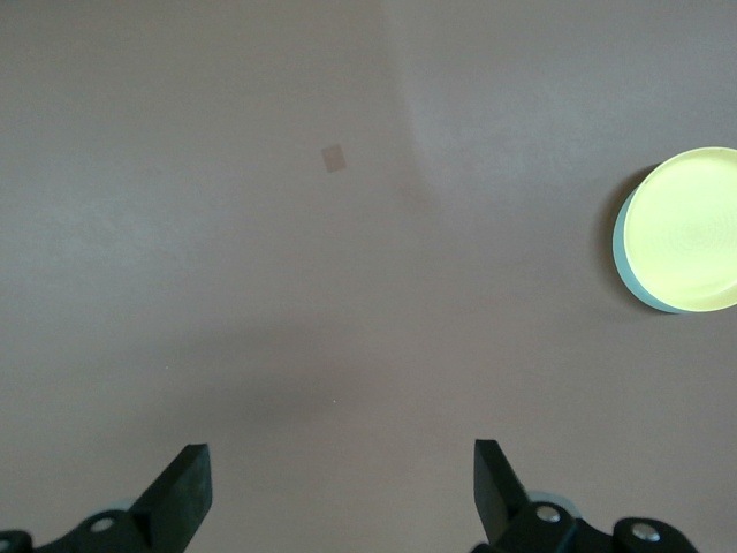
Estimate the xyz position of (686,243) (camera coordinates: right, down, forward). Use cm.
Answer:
(37.9, -4.6, 53.3)

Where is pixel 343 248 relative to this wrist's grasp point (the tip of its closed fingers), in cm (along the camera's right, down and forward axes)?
(-2.5, -10.3, 38.7)

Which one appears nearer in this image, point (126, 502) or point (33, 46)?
point (33, 46)

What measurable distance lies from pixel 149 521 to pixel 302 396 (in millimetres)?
472

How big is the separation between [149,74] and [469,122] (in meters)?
0.391

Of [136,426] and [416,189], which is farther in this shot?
[136,426]

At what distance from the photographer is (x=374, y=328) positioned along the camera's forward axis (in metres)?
0.562

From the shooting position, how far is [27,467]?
0.601 m

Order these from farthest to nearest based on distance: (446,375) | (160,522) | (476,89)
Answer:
(446,375), (476,89), (160,522)

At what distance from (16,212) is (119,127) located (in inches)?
6.85

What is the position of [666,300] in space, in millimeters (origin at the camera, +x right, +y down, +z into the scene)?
(347, 22, 523)

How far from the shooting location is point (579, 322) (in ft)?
1.815

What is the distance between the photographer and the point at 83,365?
1.907 feet

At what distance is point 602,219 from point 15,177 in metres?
0.730

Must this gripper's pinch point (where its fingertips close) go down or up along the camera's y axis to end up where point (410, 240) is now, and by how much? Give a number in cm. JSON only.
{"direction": "up", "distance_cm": 11.3}

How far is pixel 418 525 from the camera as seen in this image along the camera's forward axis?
59.1cm

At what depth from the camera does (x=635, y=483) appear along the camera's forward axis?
574 millimetres

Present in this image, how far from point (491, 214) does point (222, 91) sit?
357 millimetres

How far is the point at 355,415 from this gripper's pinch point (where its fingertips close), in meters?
0.427

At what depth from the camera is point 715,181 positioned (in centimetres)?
51.9

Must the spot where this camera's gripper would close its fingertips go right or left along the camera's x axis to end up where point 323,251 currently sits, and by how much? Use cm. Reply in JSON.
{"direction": "left", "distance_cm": 5.0}

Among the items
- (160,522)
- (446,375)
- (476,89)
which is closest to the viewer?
(160,522)

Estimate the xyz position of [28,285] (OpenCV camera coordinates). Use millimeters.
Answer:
(-444, 5, 571)

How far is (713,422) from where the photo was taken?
0.562m

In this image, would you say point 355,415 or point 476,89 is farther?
point 355,415

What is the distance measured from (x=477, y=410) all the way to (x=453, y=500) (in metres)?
0.128

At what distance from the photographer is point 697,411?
0.561 m
